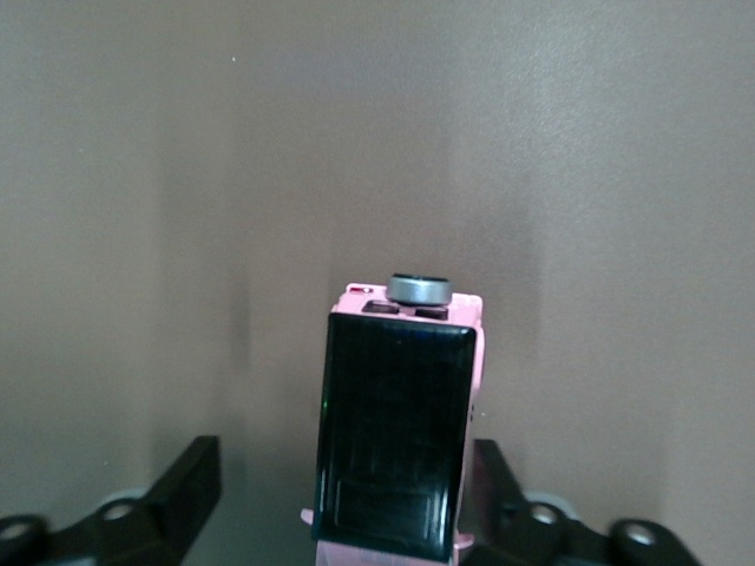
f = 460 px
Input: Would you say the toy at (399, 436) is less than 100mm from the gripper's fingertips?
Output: yes
